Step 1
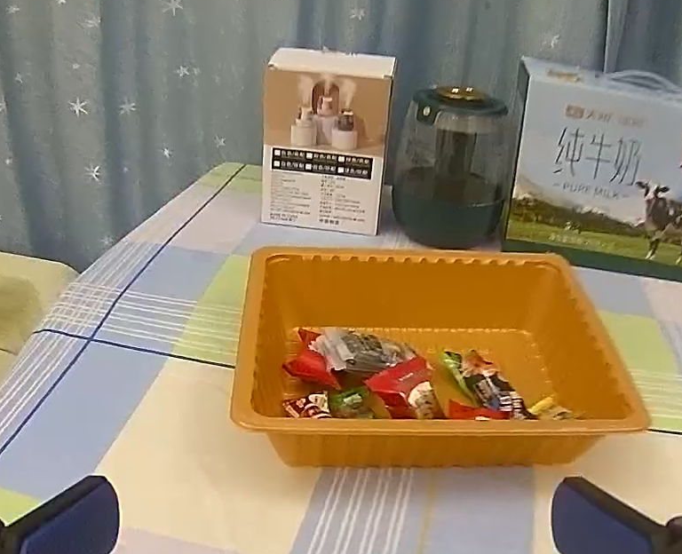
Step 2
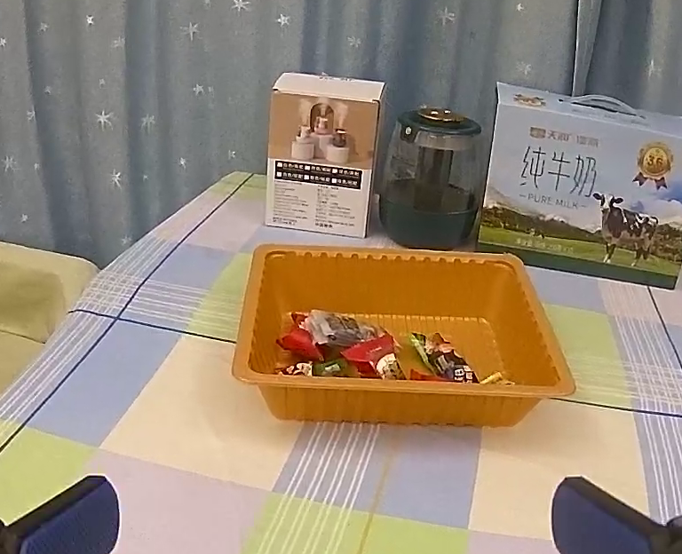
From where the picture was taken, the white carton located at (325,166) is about 828 millimetres away.
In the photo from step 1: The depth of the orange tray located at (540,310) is 567 millimetres.
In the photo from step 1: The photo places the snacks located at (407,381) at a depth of 455 millimetres.
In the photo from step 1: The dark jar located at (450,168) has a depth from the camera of 696 millimetres.
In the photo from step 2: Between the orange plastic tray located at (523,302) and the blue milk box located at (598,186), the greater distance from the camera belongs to the blue milk box.
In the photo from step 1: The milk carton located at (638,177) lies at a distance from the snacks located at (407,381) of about 387 millimetres.
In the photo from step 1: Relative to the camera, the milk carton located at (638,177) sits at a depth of 659 millimetres.
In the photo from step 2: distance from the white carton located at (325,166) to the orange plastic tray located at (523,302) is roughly 325 millimetres
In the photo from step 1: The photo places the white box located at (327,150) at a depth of 713 millimetres.
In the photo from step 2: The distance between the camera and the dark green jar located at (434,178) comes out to 805 millimetres.
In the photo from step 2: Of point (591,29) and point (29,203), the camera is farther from point (29,203).
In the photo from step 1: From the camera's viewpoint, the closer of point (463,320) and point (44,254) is point (463,320).
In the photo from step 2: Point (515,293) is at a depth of 647 millimetres.
